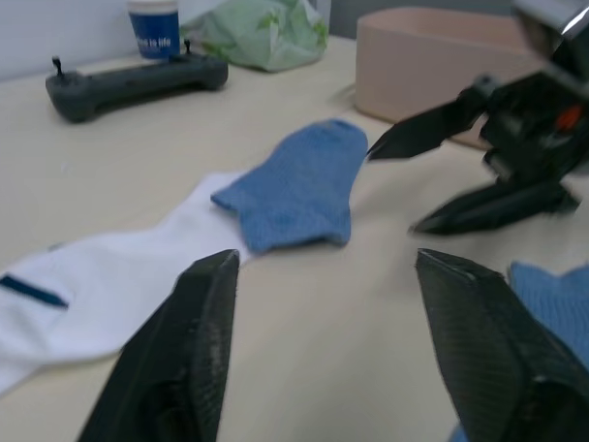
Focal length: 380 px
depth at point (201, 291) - 7 centimeters.
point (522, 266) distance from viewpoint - 24 centimeters.
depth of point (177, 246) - 25 centimeters.
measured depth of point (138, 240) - 24 centimeters.
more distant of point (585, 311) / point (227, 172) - Point (227, 172).
